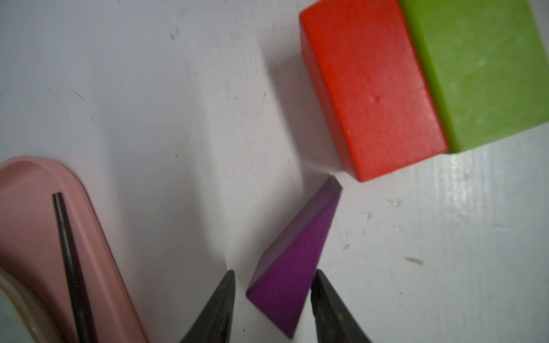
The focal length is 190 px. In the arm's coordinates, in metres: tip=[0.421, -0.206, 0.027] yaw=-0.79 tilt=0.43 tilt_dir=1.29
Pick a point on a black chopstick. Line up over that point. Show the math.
Black chopstick: at (68, 267)
Spot straight below the gripper: (273, 276)
Offset right in the picture ≈ -0.138 m
Offset up in the picture ≈ -0.013 m, ignoring height (the point only appears above the landing spot because of the viewpoint)
Picture right, in the arm's axes = (cos(yaw), sin(yaw)) = (cos(-0.79), sin(-0.79)) = (0.704, -0.710)
Picture up, in the arm's axes = (-sin(yaw), cos(yaw)) = (0.710, 0.704)
Move = offset right · picture right + offset up · picture up = -0.138 · (0.704, -0.710) + (-0.013) · (0.710, 0.704) = (-0.106, 0.089) m
New position = tip + move = (0.421, -0.206) + (-0.106, 0.089) = (0.315, -0.117) m
Distance to move = √((-0.106)² + 0.089²) = 0.138 m
Lined up before moving (within 0.02 m)? 0.138 ≥ 0.02, so no
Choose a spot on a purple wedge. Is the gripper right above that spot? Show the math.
Purple wedge: at (290, 267)
Spot straight below the gripper: (273, 276)
Offset right in the picture ≈ 0.011 m
Offset up in the picture ≈ 0.016 m
Picture right, in the arm's axes = (cos(yaw), sin(yaw)) = (cos(-0.79), sin(-0.79)) = (0.704, -0.710)
Picture up, in the arm's axes = (-sin(yaw), cos(yaw)) = (0.710, 0.704)
Move = offset right · picture right + offset up · picture up = 0.011 · (0.704, -0.710) + 0.016 · (0.710, 0.704) = (0.019, 0.003) m
New position = tip + move = (0.421, -0.206) + (0.019, 0.003) = (0.440, -0.203) m
Distance to move = √(0.019² + 0.003²) = 0.019 m
Lined up (within 0.02 m)? 0.019 < 0.02, so yes
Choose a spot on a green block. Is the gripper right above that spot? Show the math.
Green block: at (481, 74)
Spot straight below the gripper: (273, 276)
Offset right in the picture ≈ 0.068 m
Offset up in the picture ≈ 0.080 m
Picture right, in the arm's axes = (cos(yaw), sin(yaw)) = (cos(-0.79), sin(-0.79)) = (0.704, -0.710)
Picture up, in the arm's axes = (-sin(yaw), cos(yaw)) = (0.710, 0.704)
Move = offset right · picture right + offset up · picture up = 0.068 · (0.704, -0.710) + 0.080 · (0.710, 0.704) = (0.105, 0.008) m
New position = tip + move = (0.421, -0.206) + (0.105, 0.008) = (0.526, -0.198) m
Distance to move = √(0.105² + 0.008²) = 0.105 m
Lined up (within 0.02 m)? 0.105 ≥ 0.02, so no
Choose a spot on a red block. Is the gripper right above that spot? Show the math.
Red block: at (371, 89)
Spot straight below the gripper: (273, 276)
Offset right in the picture ≈ 0.037 m
Offset up in the picture ≈ 0.077 m
Picture right, in the arm's axes = (cos(yaw), sin(yaw)) = (cos(-0.79), sin(-0.79)) = (0.704, -0.710)
Picture up, in the arm's axes = (-sin(yaw), cos(yaw)) = (0.710, 0.704)
Move = offset right · picture right + offset up · picture up = 0.037 · (0.704, -0.710) + 0.077 · (0.710, 0.704) = (0.081, 0.028) m
New position = tip + move = (0.421, -0.206) + (0.081, 0.028) = (0.502, -0.178) m
Distance to move = √(0.081² + 0.028²) = 0.086 m
Lined up (within 0.02 m)? 0.086 ≥ 0.02, so no
